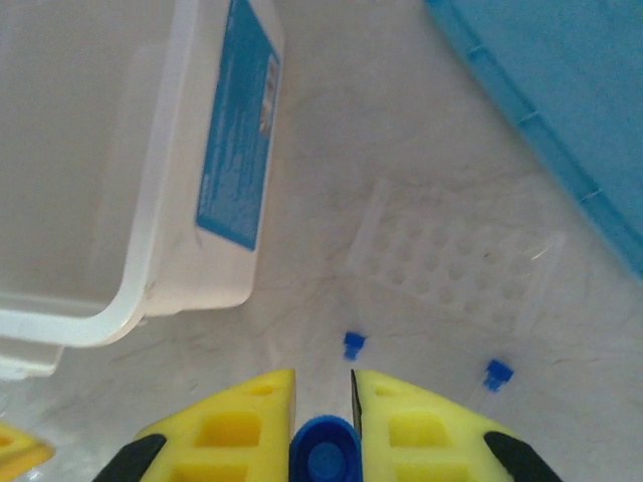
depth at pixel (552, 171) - 11.7 in
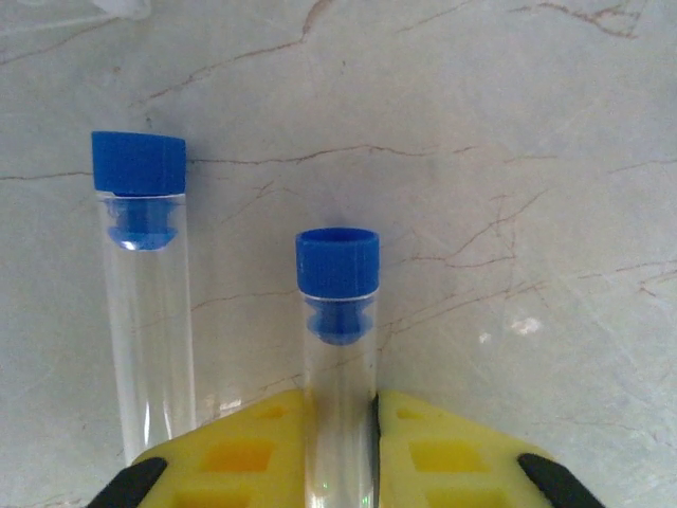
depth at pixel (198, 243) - 3.4 in
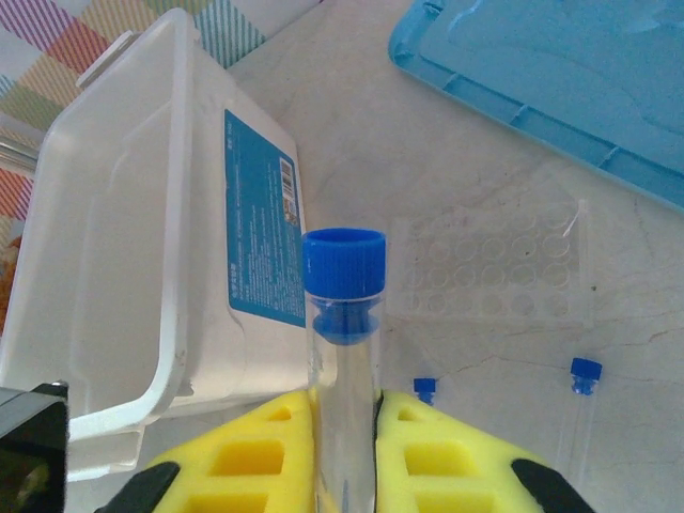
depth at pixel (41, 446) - 4.4 in
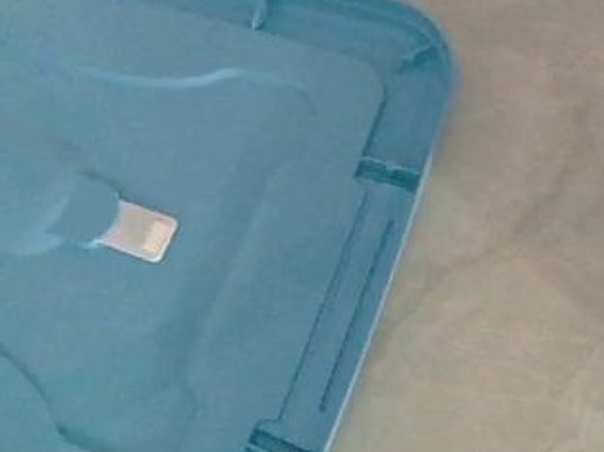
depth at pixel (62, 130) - 12.5 in
